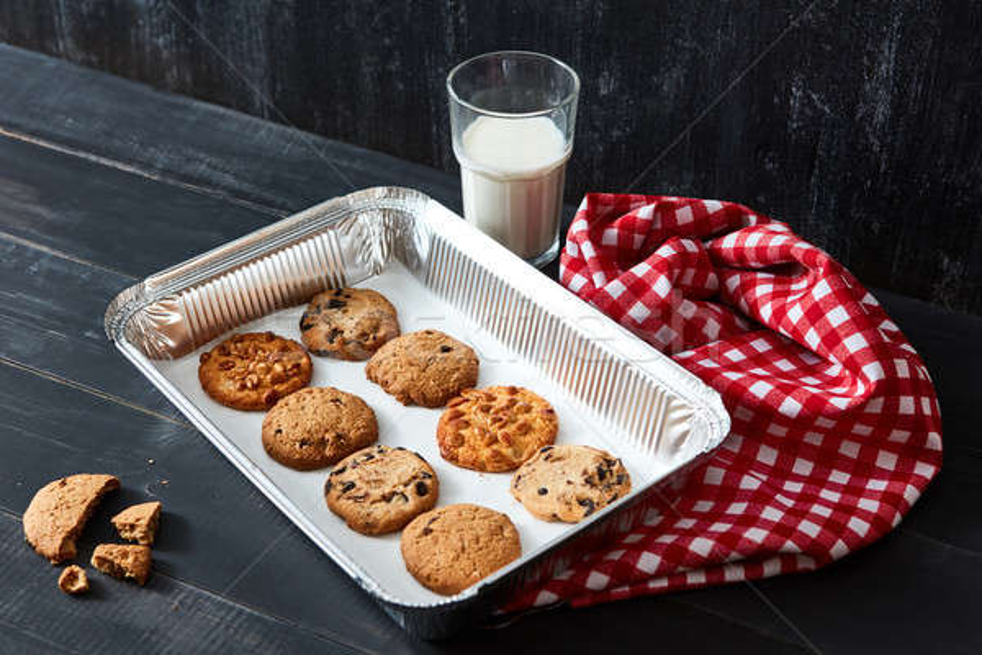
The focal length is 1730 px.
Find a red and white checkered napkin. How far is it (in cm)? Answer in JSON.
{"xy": [771, 387], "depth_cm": 94.3}
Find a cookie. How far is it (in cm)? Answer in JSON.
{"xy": [495, 428], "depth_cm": 94.7}
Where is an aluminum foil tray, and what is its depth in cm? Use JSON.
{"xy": [455, 305], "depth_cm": 105.4}
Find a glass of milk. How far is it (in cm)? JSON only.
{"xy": [514, 146], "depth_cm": 104.1}
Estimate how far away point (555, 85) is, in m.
1.05
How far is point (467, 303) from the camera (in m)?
1.05
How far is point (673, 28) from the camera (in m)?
1.04
